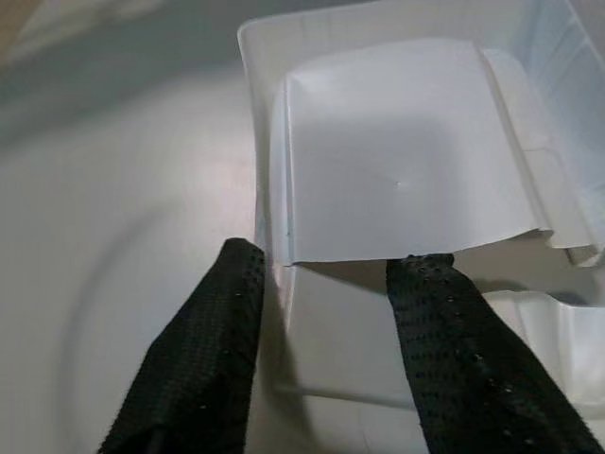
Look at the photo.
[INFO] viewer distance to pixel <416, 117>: 4.5 in
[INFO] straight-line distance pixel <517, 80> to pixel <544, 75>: 0.3 in
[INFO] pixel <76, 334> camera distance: 4.8 in
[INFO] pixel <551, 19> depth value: 4.8 in
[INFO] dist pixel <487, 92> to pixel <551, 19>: 1.4 in
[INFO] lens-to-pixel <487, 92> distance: 4.6 in
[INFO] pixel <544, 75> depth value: 4.8 in
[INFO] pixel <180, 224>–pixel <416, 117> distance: 3.4 in
